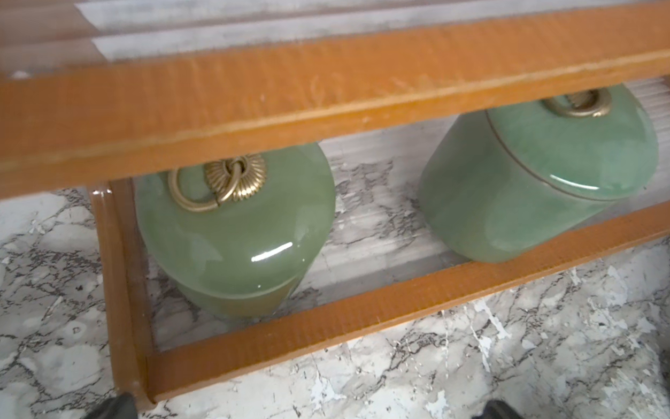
Please tell me the depth of point [322, 132] as seen from the camera. A rough figure will do. Answer: 79 millimeters
Which of point [83, 101] and point [654, 313] is at the front, depth-wise? Answer: point [83, 101]
How far is the shelf near [283, 105] from where the picture was taken? A rough figure will do. Answer: 73 millimeters
